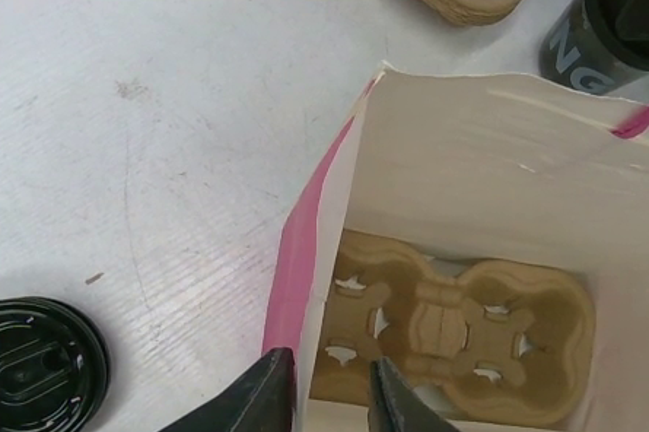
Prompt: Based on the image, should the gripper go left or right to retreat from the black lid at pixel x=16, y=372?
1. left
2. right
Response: 2

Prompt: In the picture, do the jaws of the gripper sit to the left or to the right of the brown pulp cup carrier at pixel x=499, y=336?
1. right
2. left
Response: 2

